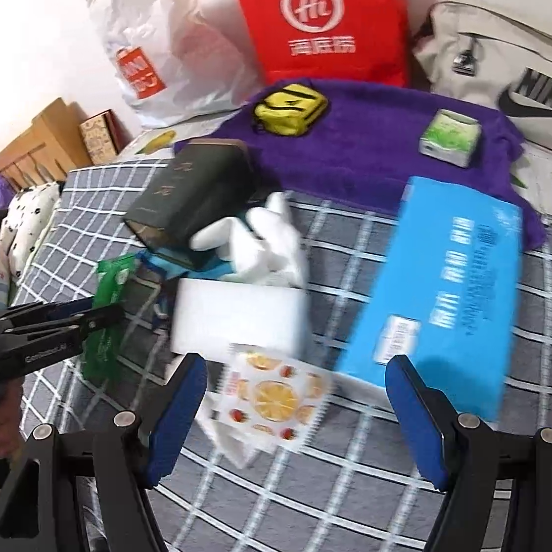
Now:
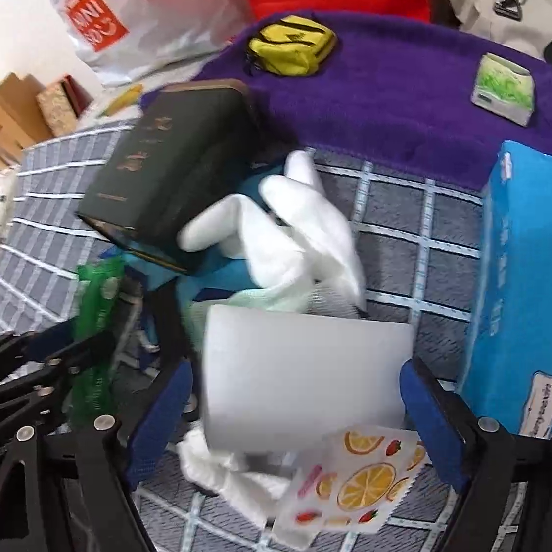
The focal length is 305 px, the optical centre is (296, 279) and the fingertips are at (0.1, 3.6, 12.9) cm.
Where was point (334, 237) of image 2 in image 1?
[287, 245]
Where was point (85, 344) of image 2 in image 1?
[101, 310]
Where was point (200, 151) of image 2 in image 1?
[211, 186]
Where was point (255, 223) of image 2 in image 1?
[240, 236]
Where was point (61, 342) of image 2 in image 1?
[84, 307]
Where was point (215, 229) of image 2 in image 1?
[214, 238]
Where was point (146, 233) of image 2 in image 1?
[171, 234]
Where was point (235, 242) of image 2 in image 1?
[226, 248]
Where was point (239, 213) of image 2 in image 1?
[231, 229]
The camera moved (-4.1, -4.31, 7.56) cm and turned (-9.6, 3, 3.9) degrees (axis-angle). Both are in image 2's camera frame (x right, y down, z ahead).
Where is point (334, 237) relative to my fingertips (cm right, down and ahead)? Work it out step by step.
Match in image 1: (287, 245)
Lens distortion: small
Corrected for the turn = (287, 245) rotated by (9.6, -3, -3.9) degrees = (266, 193)
Parallax in x = 266 - 334 = -68 px
Pixels from centre = 266 - 296 = -30 px
Depth = (focal length * move right - pixels from centre * move ahead) / parallax = (305 * (-4.1) - (-30) * 7.56) / (-68) = (-1250.5 - (-226.8)) / (-68) = -1023.7 / (-68) = 15.1 cm
Right of the camera = (x - centre x) * depth / focal length = (334 - 296) * 15.1 / 305 = 1.9 cm
Down from the camera = (y - centre y) * depth / focal length = (237 - 279) * 15.1 / 305 = -2.1 cm
From the fingertips = (right, down, depth) - fingertips = (1.9, -2.1, 15.1) - (0.1, 3.6, 12.9) = (1.8, -5.7, 2.2) cm
Would closing now pinch that exact spot? no
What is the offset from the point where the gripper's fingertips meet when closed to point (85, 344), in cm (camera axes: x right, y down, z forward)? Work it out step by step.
Match in image 1: (101, 310)
Lens distortion: too large to triangulate
Estimated depth ≈ 14.9 cm
Right of the camera ≈ -12.7 cm
Down from the camera ≈ 3.9 cm
From the fingertips = (right, down, depth) - fingertips = (-12.7, 3.9, 14.9) - (0.1, 3.6, 12.9) = (-12.8, 0.3, 2.0) cm
Would closing now pinch that exact spot? no
